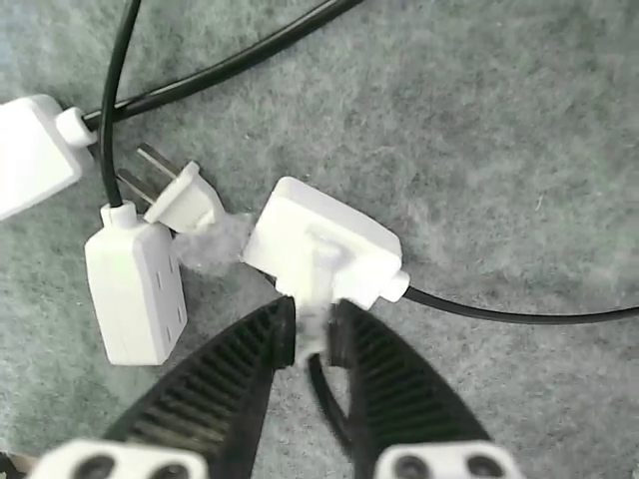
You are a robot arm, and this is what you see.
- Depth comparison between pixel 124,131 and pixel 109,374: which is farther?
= pixel 109,374
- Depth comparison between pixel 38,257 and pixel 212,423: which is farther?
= pixel 38,257
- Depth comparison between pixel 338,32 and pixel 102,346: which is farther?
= pixel 102,346
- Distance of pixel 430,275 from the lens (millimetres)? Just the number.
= 175
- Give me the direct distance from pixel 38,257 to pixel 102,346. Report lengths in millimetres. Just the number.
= 46
